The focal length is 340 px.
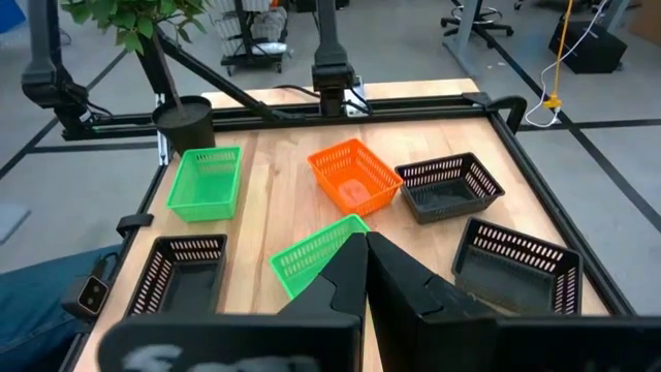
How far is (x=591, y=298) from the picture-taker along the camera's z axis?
46.3cm

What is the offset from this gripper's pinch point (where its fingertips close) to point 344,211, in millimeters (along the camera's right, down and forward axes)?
(11, 20, 464)

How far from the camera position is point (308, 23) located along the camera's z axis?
3.338 m

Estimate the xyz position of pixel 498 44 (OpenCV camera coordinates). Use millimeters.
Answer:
(1404, -1212, 2793)

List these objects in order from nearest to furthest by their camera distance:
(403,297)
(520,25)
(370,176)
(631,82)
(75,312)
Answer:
(403,297), (75,312), (370,176), (631,82), (520,25)

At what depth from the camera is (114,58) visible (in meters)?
3.075

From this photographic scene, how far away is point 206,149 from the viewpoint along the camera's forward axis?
2.124 feet

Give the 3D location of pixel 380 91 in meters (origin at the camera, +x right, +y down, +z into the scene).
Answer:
(0.125, -0.248, 0.853)

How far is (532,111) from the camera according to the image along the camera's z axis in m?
2.115

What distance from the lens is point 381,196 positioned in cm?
55.5

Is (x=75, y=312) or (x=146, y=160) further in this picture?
(x=146, y=160)

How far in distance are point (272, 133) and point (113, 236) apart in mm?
1243

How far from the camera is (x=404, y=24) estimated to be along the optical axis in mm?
3255

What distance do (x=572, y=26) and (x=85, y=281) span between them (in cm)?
343.5

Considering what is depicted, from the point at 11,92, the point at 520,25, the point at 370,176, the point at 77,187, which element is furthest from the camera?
the point at 520,25

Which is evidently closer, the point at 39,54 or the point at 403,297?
the point at 403,297

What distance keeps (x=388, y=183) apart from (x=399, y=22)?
320.0 cm

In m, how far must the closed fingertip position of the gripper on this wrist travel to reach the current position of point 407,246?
0.448

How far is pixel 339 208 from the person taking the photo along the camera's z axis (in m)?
0.597

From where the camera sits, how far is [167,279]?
511 millimetres

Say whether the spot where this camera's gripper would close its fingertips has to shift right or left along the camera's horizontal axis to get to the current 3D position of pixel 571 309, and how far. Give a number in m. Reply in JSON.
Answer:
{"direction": "right", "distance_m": 0.286}

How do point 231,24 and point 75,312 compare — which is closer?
point 75,312

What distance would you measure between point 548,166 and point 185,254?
188.0 centimetres

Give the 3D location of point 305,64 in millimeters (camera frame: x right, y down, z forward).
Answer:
(-214, -1008, 2710)

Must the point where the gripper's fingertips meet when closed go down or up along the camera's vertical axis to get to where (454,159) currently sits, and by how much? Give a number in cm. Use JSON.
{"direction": "up", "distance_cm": 7.1}

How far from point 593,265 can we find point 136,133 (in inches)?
36.73

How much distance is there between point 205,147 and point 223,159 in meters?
0.064
